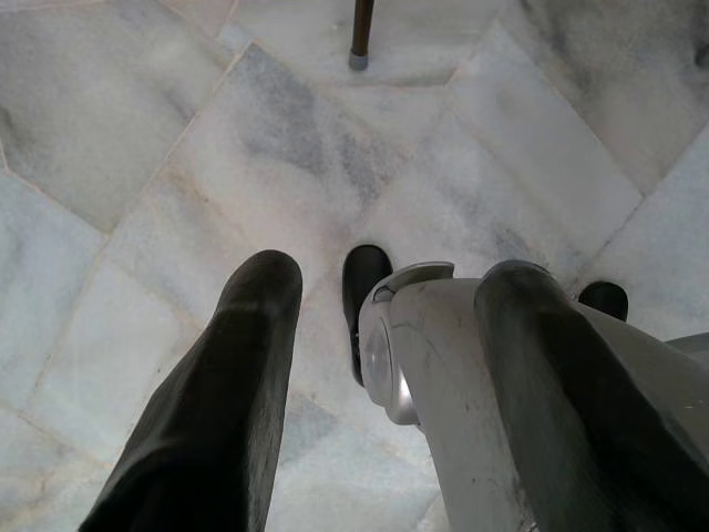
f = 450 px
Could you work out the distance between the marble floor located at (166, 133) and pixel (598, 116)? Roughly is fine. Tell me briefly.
approx 594 millimetres

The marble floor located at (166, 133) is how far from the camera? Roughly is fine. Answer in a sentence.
Its depth is about 610 millimetres.

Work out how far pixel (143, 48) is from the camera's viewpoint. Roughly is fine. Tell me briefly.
About 603 millimetres from the camera.

